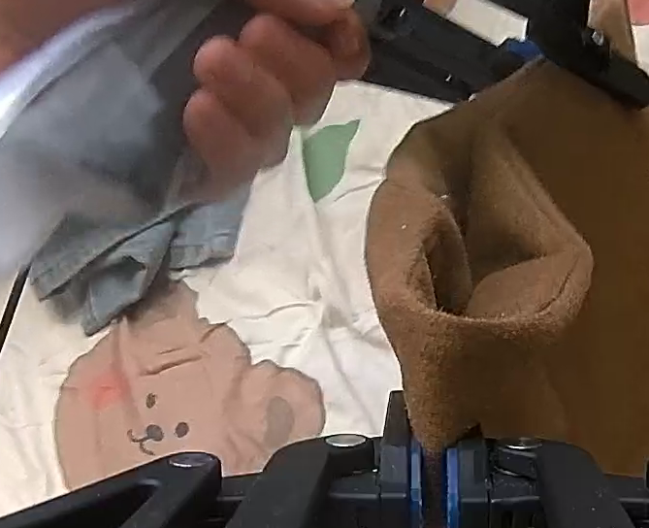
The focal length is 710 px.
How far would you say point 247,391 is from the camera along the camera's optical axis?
0.453 metres

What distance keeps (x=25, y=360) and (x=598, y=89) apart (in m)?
0.506

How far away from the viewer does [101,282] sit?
0.575 meters

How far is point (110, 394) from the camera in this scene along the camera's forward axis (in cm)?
49.8

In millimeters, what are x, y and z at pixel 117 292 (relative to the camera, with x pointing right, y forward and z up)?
(-166, 562, -24)

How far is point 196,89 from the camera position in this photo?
0.200 metres

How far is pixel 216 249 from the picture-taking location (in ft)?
1.748

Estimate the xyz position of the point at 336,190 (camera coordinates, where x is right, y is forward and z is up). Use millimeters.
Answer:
(8, 520, 53)

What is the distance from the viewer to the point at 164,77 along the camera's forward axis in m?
0.192

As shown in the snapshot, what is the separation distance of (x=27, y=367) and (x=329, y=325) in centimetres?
28.2

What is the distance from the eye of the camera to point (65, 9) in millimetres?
178

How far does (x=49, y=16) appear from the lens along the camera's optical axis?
17.7 cm

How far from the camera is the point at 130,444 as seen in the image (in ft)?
1.525

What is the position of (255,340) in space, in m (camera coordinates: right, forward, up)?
(-0.046, 0.473, -0.050)
